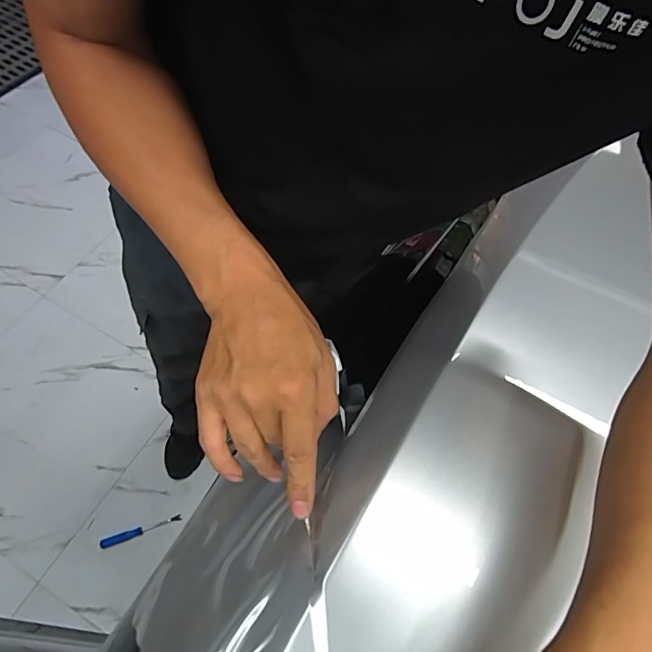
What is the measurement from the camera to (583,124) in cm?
23.3

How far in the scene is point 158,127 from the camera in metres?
0.309

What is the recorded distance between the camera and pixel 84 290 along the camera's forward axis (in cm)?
151.4

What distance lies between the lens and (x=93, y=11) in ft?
0.917

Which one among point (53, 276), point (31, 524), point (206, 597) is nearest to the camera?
point (206, 597)

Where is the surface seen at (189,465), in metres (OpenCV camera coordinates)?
(-0.386, 0.394, 1.247)

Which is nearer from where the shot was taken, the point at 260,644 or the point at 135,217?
the point at 260,644

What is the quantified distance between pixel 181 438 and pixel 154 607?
970 mm

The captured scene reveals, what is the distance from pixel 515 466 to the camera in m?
0.344

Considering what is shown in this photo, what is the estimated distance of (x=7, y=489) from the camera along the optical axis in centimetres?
120.4

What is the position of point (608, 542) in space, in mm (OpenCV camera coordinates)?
(155, 119, 242)

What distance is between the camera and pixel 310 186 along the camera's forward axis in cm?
35.2

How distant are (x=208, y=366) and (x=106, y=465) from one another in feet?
3.842

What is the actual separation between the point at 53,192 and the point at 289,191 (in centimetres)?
173.1

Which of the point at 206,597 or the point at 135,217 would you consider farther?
the point at 135,217

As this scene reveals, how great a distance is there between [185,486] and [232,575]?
3.266 ft

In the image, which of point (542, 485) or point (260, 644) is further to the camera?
point (542, 485)

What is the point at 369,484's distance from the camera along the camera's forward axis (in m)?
0.334

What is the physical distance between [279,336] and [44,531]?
1243mm

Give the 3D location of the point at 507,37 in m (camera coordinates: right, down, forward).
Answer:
(0.089, -0.142, 0.216)

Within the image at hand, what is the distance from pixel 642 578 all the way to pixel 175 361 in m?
0.812

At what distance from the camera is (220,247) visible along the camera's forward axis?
0.992ft

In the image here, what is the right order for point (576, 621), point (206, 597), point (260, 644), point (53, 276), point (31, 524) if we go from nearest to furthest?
point (576, 621)
point (260, 644)
point (206, 597)
point (31, 524)
point (53, 276)
